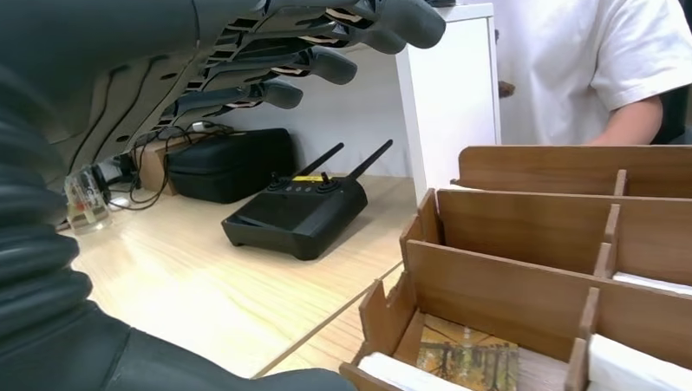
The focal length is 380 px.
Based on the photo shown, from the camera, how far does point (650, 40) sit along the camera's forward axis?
57.2 centimetres

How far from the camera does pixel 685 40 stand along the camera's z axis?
1.839 ft

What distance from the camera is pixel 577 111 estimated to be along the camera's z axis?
2.247 ft

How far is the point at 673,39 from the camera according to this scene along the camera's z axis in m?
0.563

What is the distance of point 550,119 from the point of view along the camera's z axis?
0.698 metres
